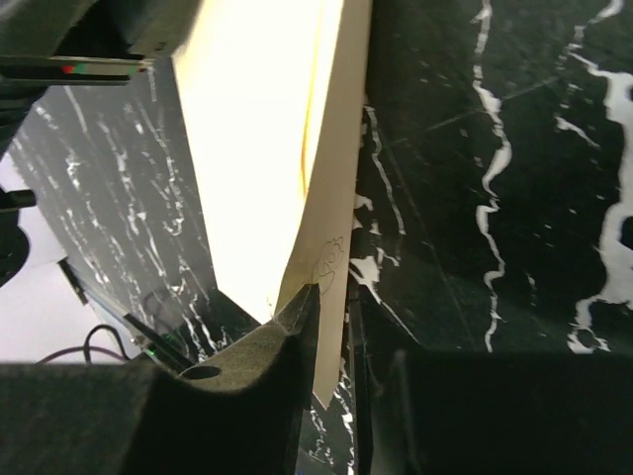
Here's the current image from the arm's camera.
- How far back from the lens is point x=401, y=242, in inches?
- 6.3 inches
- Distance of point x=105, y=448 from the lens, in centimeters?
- 3.3 centimeters
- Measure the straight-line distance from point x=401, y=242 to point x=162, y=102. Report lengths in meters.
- 0.155 meters
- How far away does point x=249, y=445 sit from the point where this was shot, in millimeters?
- 62 millimeters
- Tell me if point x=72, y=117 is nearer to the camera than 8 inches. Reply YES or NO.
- NO
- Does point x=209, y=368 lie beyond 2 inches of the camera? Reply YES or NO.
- YES
